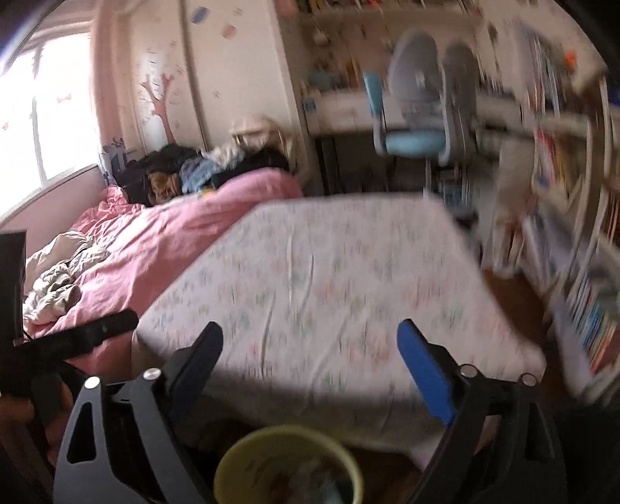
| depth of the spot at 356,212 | 50.4cm |
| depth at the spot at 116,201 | 99.0cm |
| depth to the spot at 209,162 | 101.1cm |
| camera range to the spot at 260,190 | 73.3cm |
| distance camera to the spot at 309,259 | 37.7cm |
